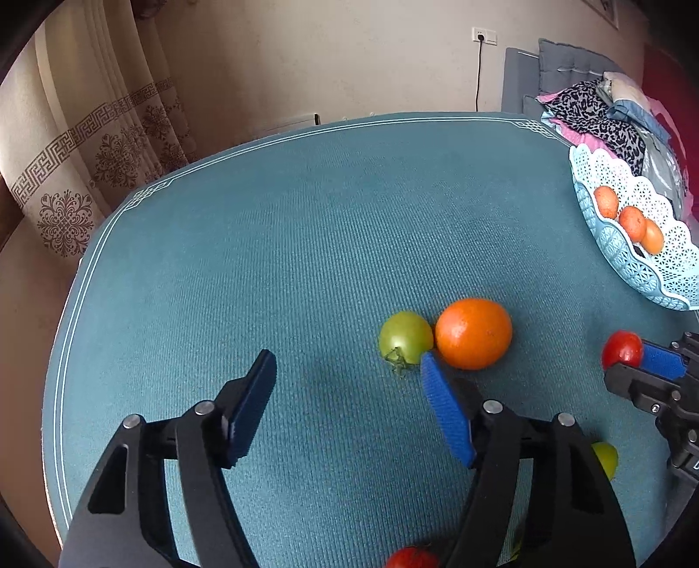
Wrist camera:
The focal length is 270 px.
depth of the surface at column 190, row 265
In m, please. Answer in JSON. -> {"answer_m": 0.19}
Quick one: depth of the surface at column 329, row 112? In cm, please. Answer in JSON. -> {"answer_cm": 109}
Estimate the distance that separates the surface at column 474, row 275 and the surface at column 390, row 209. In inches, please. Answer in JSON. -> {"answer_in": 3}
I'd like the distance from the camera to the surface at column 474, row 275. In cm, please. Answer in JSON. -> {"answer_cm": 17}
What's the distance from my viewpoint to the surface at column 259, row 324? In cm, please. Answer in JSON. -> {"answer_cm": 16}
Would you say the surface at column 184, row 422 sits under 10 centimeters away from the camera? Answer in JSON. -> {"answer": true}
